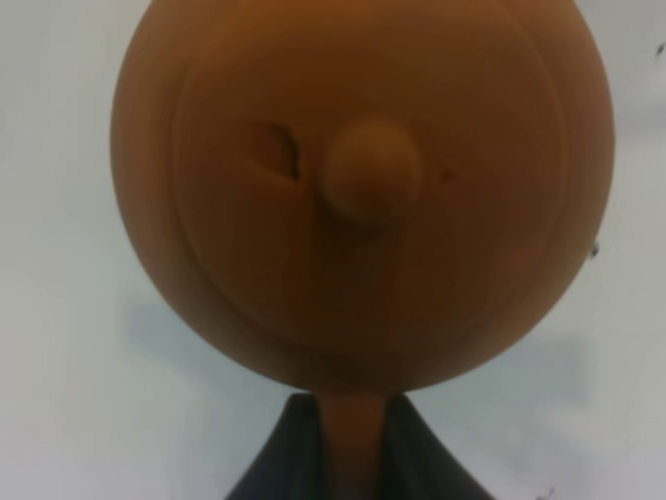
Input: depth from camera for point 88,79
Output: 35.6 cm
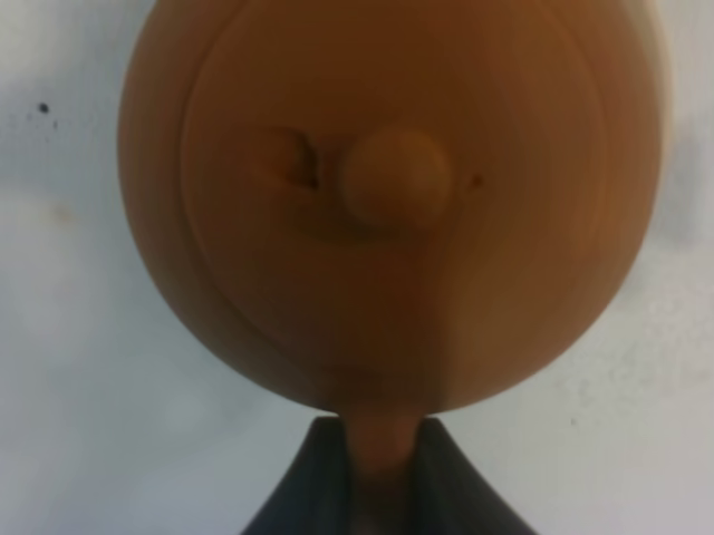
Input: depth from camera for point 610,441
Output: 19.5 cm
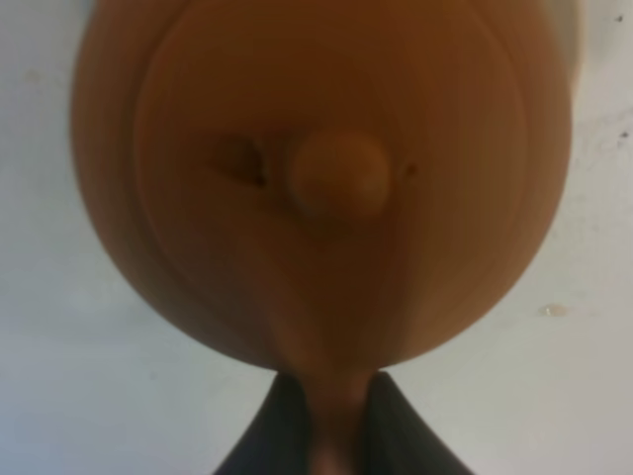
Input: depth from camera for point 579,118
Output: 16.9 cm
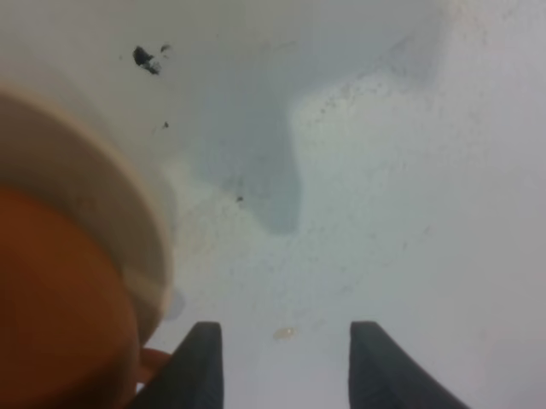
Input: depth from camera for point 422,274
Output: 18.2 cm
